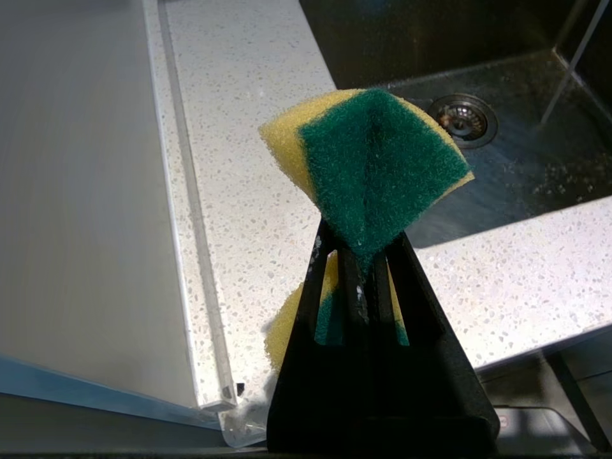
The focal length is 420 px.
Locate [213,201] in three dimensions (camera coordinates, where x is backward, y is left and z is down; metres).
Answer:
(-0.349, 0.077, -0.023)

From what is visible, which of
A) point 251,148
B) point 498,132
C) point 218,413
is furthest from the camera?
point 498,132

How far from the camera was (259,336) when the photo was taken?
0.298 m

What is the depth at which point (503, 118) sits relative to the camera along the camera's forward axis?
27.19 inches

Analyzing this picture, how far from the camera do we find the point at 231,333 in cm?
29.8

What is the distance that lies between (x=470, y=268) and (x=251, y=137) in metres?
0.220

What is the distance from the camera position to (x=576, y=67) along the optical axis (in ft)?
2.376

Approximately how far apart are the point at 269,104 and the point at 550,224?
270 mm

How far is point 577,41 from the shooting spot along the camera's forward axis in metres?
0.708

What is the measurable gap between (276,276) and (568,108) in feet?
2.147

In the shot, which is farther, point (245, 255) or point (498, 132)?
point (498, 132)

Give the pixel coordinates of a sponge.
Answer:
(369, 168)

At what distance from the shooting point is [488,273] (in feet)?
1.037

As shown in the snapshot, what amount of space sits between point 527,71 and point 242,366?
73.9 cm

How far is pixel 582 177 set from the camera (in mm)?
632

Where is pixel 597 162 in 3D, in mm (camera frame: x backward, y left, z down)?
(-644, -467, -107)

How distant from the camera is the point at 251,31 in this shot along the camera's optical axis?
436mm
